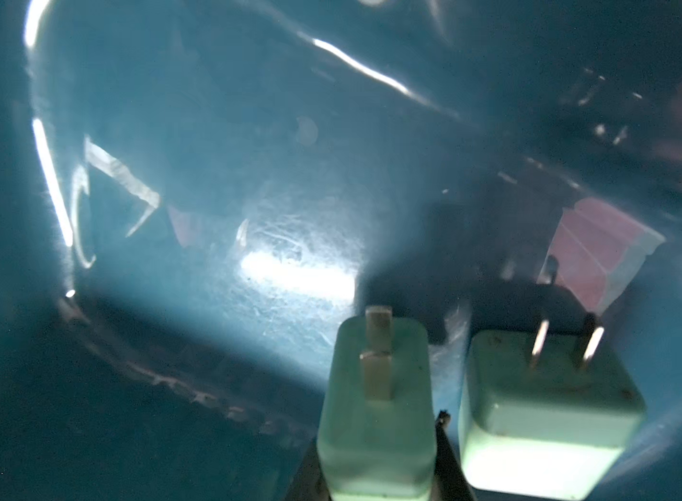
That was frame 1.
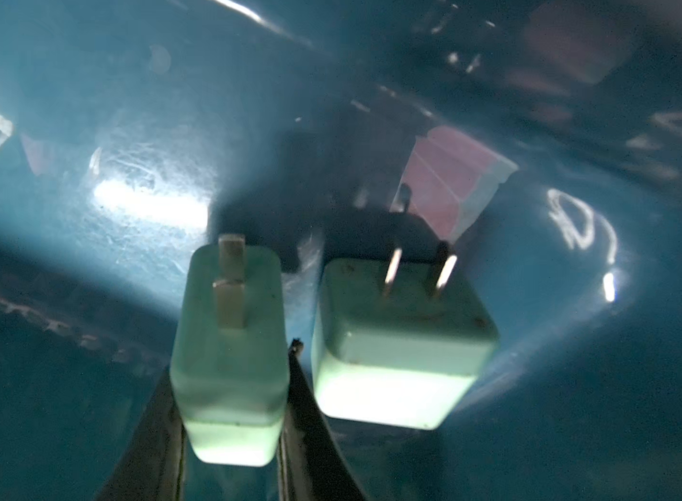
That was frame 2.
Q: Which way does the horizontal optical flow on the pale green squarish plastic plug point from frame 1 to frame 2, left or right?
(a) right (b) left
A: b
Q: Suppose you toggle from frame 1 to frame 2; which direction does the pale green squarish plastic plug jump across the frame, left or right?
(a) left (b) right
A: a
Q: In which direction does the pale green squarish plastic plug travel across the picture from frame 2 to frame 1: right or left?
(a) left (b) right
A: b
